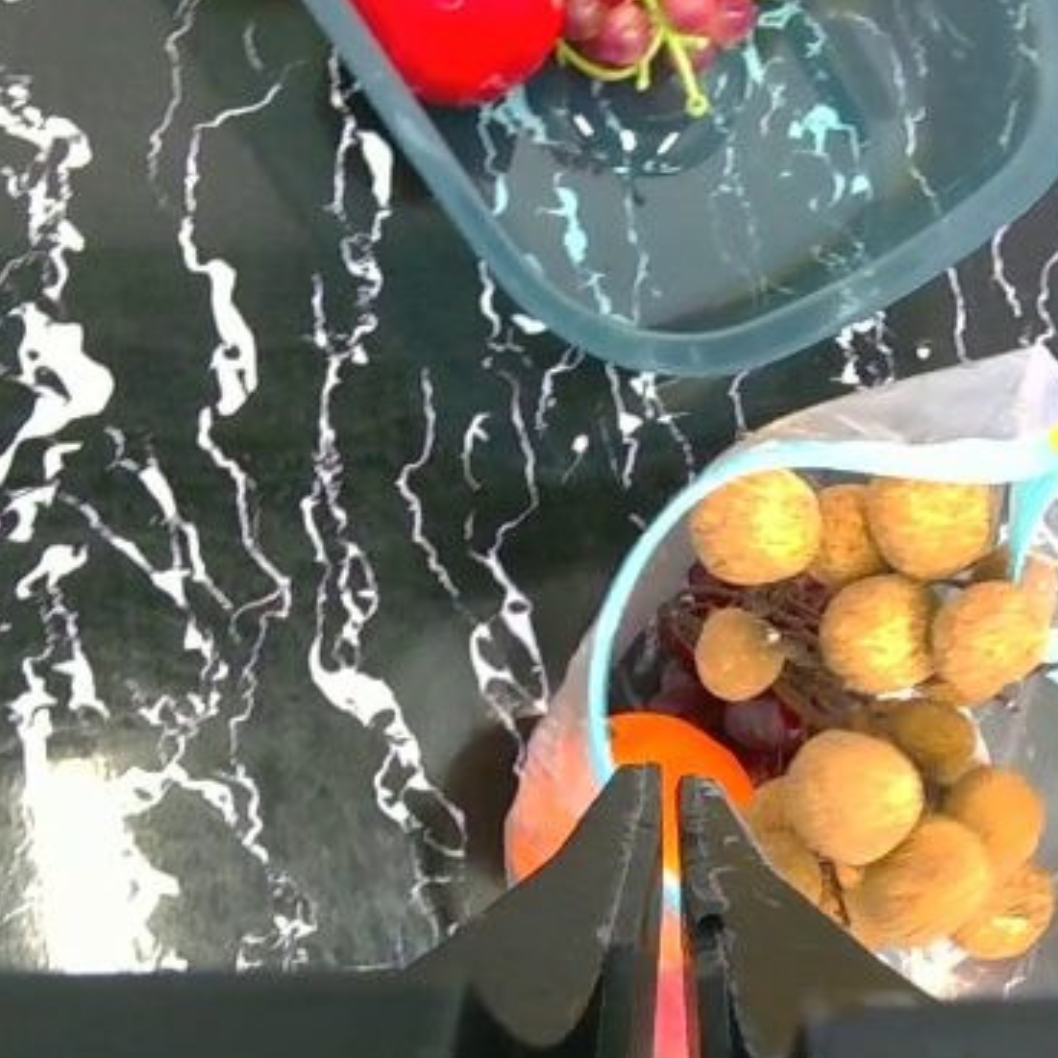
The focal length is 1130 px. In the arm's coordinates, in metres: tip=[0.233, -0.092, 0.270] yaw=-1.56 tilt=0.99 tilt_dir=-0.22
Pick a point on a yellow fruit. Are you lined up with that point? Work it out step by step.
Yellow fruit: pixel (753, 529)
Going straight down, the gripper lands at: (427, 761)
Gap right in the image ≈ 0.043 m
Gap up in the image ≈ 0.053 m
Image right, in the arm's axes = (cos(yaw), sin(yaw)) = (cos(-1.56), sin(-1.56)) = (0.011, -1.000)
Image up, in the arm's axes = (-sin(yaw), cos(yaw)) = (1.000, 0.011)
Move = gap right · image right + gap up · image up = 0.043 · (0.011, -1.000) + 0.053 · (1.000, 0.011) = (0.053, -0.042) m
New position = tip + move = (0.233, -0.092) + (0.053, -0.042) = (0.286, -0.134) m
Length of the move = √(0.053² + (-0.042)²) = 0.068 m
Lined up (within 0.02 m)? 0.068 ≥ 0.02, so no
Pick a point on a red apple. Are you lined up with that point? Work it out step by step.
Red apple: pixel (465, 18)
Going straight down, the gripper lands at: (427, 761)
Gap right in the image ≈ -0.003 m
Gap up in the image ≈ 0.236 m
Image right, in the arm's axes = (cos(yaw), sin(yaw)) = (cos(-1.56), sin(-1.56)) = (0.011, -1.000)
Image up, in the arm's axes = (-sin(yaw), cos(yaw)) = (1.000, 0.011)
Move = gap right · image right + gap up · image up = -0.003 · (0.011, -1.000) + 0.236 · (1.000, 0.011) = (0.236, 0.006) m
New position = tip + move = (0.233, -0.092) + (0.236, 0.006) = (0.469, -0.086) m
Length of the move = √(0.236² + 0.006²) = 0.236 m
Lined up (within 0.02 m)? 0.236 ≥ 0.02, so no
